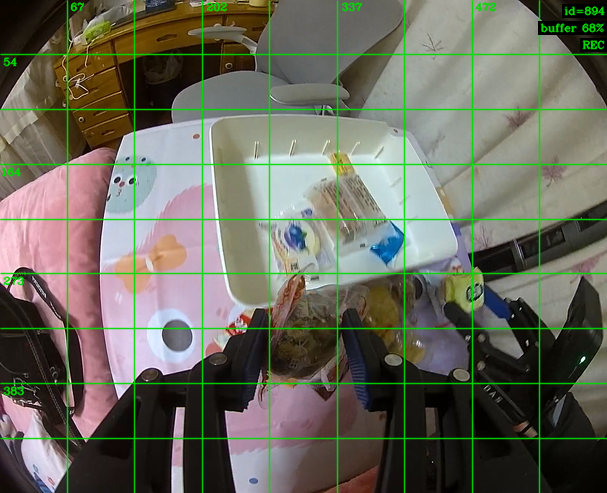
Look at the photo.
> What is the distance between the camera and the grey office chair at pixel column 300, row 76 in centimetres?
59.6 cm or so.
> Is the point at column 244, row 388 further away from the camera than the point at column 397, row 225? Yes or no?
No.
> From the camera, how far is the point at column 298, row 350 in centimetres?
Approximately 10.4 cm.
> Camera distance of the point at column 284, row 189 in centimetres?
Its depth is about 34.4 cm.
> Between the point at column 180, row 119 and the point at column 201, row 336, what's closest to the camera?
That would be the point at column 201, row 336.
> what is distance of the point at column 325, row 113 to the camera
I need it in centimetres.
63.7 cm.
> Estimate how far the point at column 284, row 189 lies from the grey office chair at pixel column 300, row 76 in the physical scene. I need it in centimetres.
Close to 54.9 cm.
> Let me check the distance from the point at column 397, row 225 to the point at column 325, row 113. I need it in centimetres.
About 48.4 cm.
